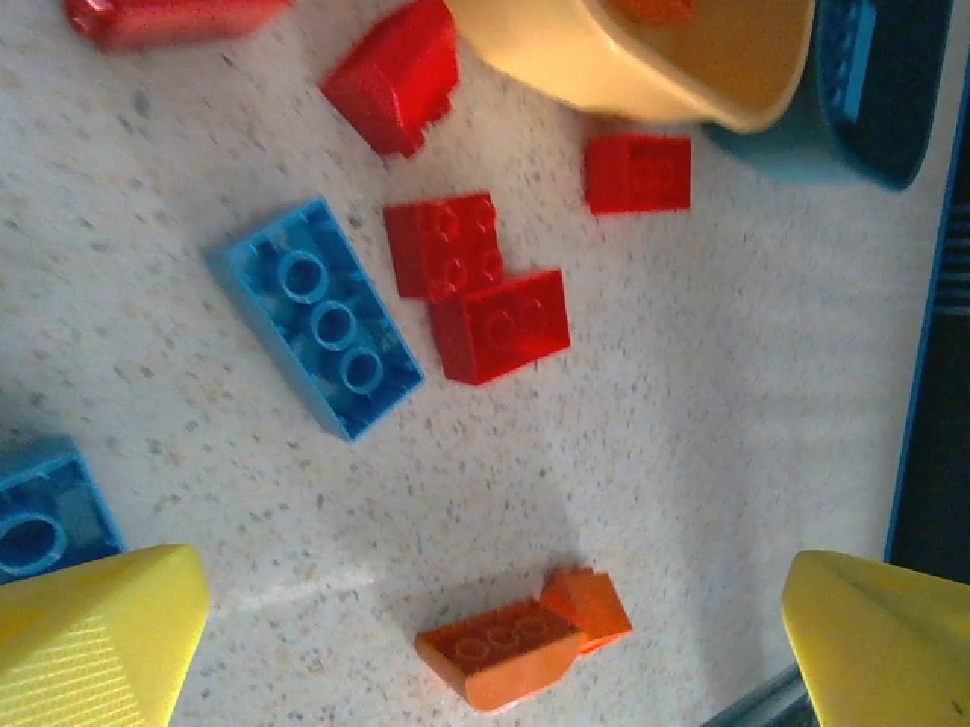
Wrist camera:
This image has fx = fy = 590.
Prompt: Measure the sideways offset of the light blue lego at [851, 26] from the jaws. Measure in centimetres. Tell me briefly.
Response: Around 20.3 cm to the right.

Prompt: Moving forward 20 cm along where it's aimed, does the hand stay short of the light blue lego at [851, 26]? (yes/no)
Response: yes

Prompt: Compute the displacement from the fingertips to the orange lego at [510, 652] in the end-effector frame. Measure in centimetres. Tell me briefly.
Response: 0.7 cm to the right, 13.0 cm down and 8.4 cm forward.

Prompt: My hand camera: how far up or down to the light blue lego at [851, 26] from my aim (centimetres)? Tell me briefly.
Response: A correction of 9.3 cm up.

